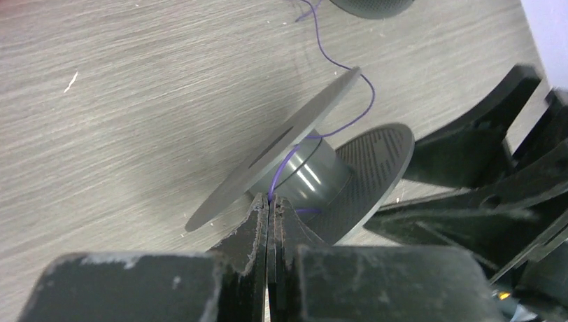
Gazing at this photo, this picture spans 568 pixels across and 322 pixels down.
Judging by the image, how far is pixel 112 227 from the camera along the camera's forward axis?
1.048 ft

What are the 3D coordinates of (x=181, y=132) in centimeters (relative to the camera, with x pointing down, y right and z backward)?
(-3.2, -11.8, -34.6)

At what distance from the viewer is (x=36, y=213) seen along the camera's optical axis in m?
0.301

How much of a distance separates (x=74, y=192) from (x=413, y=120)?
0.433 metres

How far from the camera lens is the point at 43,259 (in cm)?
30.0

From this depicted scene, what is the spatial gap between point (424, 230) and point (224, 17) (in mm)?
324

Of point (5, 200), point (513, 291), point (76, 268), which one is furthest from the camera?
point (513, 291)

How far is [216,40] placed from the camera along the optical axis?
1.192ft

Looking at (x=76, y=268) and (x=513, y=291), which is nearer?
(x=76, y=268)

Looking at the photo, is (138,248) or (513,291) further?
(513,291)

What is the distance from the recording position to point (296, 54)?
15.40 inches

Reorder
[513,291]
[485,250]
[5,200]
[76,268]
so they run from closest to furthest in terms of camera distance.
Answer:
[76,268], [485,250], [5,200], [513,291]

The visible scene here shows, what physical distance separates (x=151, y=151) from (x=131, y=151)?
0.020m

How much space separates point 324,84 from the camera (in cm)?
40.0

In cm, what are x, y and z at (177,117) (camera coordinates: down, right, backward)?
(-4.9, -12.3, -34.5)

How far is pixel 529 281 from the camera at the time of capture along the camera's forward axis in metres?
0.344

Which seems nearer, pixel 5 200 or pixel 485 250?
pixel 485 250

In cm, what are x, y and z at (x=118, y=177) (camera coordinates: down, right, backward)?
(1.8, -18.0, -32.4)

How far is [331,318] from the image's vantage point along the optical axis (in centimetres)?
3.0

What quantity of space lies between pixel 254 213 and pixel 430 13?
0.476m

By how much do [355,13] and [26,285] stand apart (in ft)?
1.637

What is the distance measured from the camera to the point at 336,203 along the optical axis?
22.3 cm

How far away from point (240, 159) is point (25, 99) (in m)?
0.231
